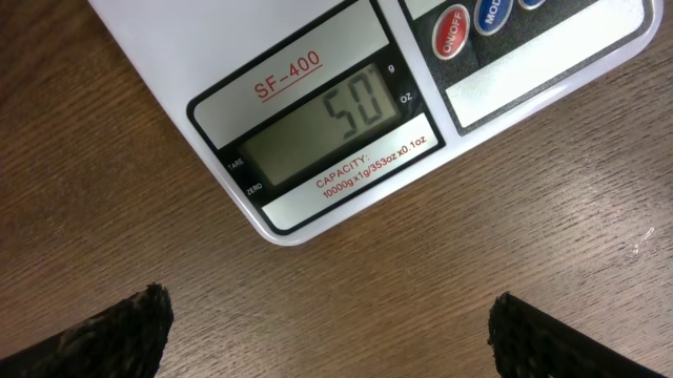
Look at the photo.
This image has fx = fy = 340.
- How far do I shift left or right to line up with the scale at pixel [211, 53], in millimeters?
- 37 mm to the left
- Vertical misalignment, gripper frame, to the scale at pixel [211, 53]: how much and which way, in millimeters?
- 64 mm up
- With 20 mm more along my pointing direction, would I still be short of the scale at pixel [211, 53]?
- Yep
